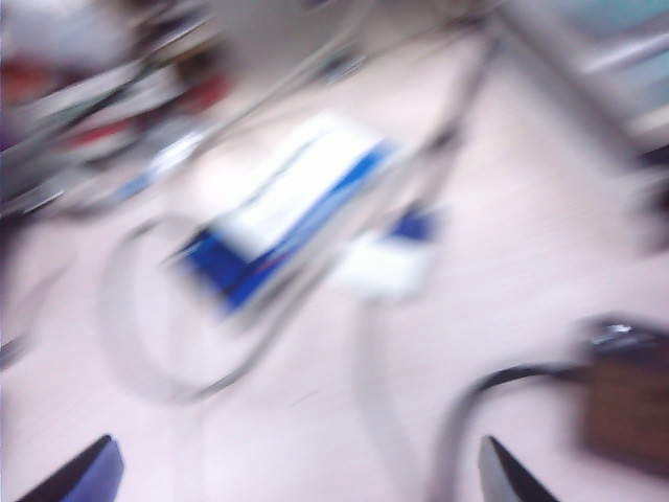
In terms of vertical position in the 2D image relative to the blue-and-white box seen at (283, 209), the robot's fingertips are further down.
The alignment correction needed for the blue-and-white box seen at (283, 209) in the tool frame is 4.2 cm to the left and 7.7 cm down.
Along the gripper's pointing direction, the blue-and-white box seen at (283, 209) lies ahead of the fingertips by 28.9 cm.
